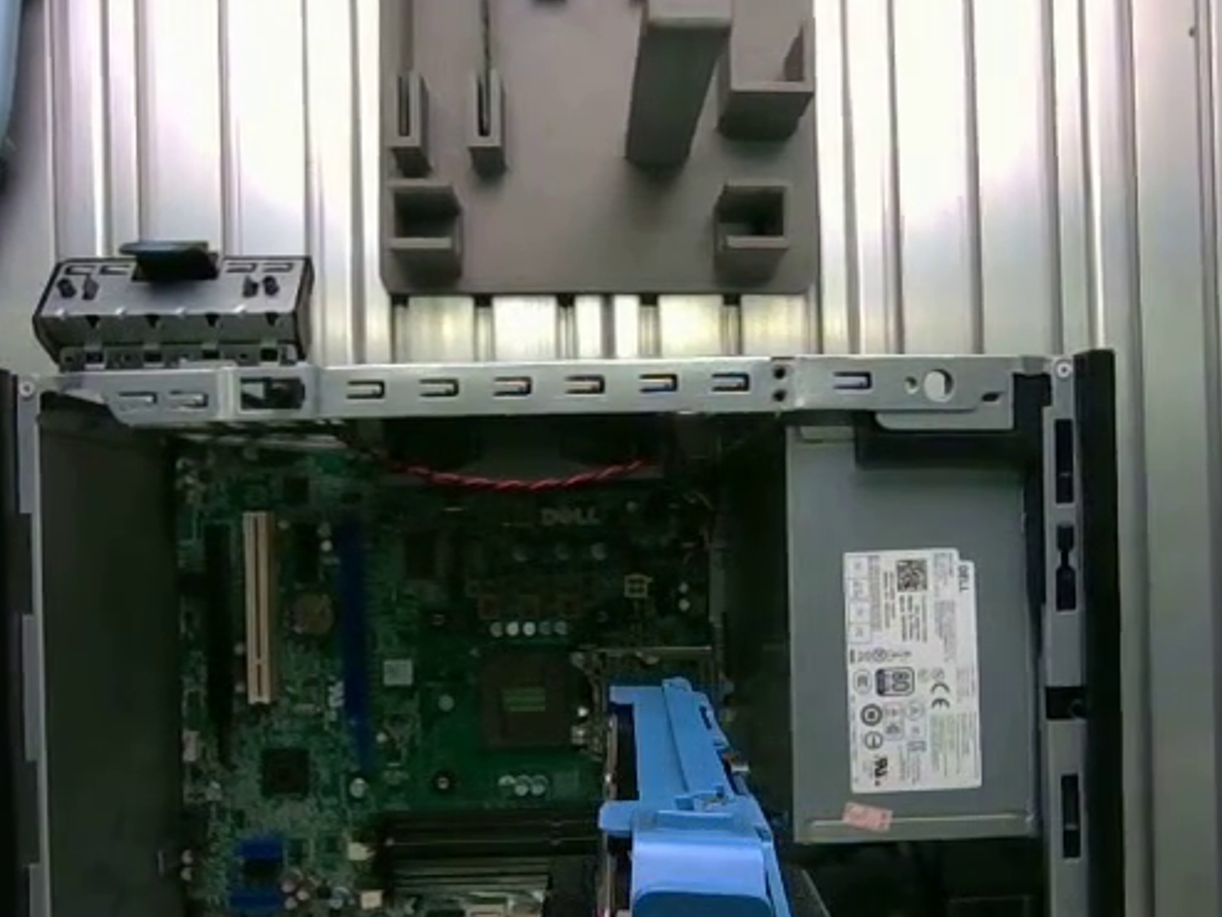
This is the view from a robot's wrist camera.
true length of the white sticker near (905, 598) - 3 inches
3D dist the green motherboard near (405, 643) to the white sticker near (905, 598) - 9 inches
